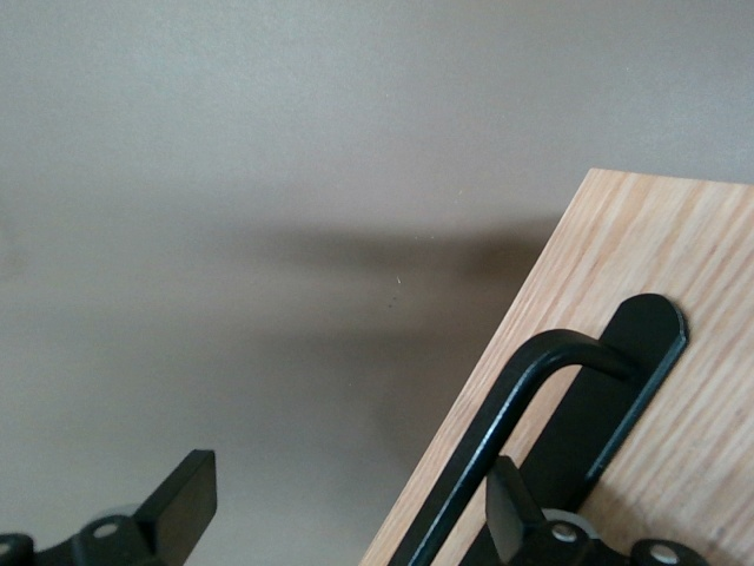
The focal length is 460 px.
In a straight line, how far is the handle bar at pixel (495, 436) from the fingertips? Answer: 2.2in
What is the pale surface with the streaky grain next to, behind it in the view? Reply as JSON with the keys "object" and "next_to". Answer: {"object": "wooden panel", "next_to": "plain grey surface"}
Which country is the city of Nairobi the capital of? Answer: Nairobi is the capital of Kenya.
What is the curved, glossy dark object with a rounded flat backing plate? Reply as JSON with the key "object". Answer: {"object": "pull handle"}
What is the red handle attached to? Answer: The handle is black, and it's on a wooden board.
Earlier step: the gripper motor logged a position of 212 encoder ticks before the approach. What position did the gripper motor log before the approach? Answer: The gripper motor logged a position of 212 encoder ticks.
